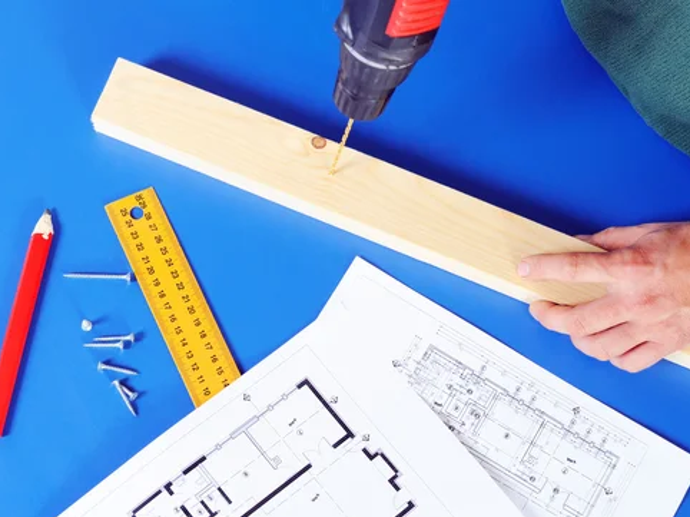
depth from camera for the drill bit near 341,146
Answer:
84.0 cm
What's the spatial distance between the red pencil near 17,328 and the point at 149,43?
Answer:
24.7 cm
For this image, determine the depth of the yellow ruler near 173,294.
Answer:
85.2 cm
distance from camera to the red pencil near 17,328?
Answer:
83.1 cm
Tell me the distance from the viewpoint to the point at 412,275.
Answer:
87.8 cm
